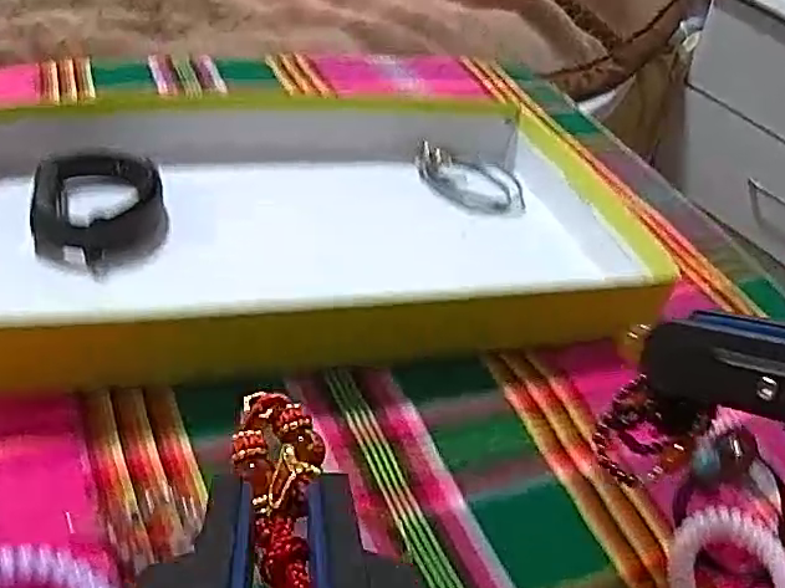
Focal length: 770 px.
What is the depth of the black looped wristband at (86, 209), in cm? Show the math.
True span: about 5.4 cm
Endpoints: (31, 209), (162, 209)
Span in the image = 162 - 31 = 131 px
Distance = focal length * true span / span in the image = 770 * 5.4 / 131 = 31.7 cm
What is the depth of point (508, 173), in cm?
40.2
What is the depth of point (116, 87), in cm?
42.2
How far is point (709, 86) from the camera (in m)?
0.863
